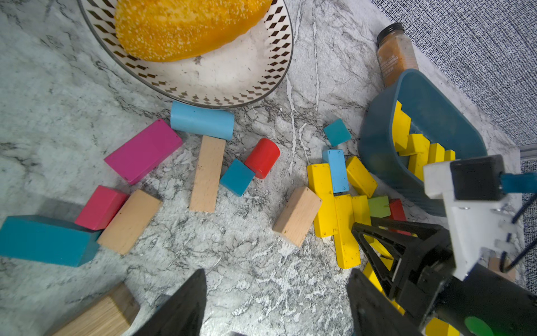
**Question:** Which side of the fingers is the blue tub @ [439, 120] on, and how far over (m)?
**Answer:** 0.300 meters right.

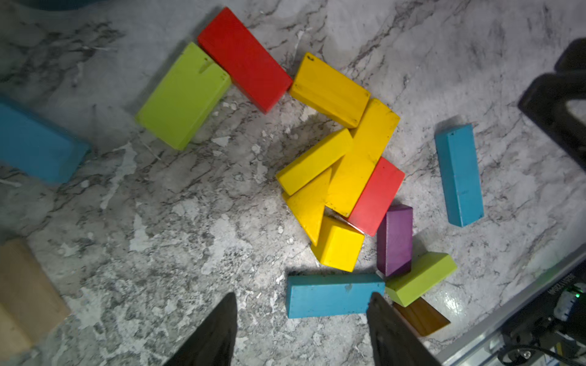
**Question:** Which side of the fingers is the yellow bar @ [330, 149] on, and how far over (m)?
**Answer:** 0.022 meters right.

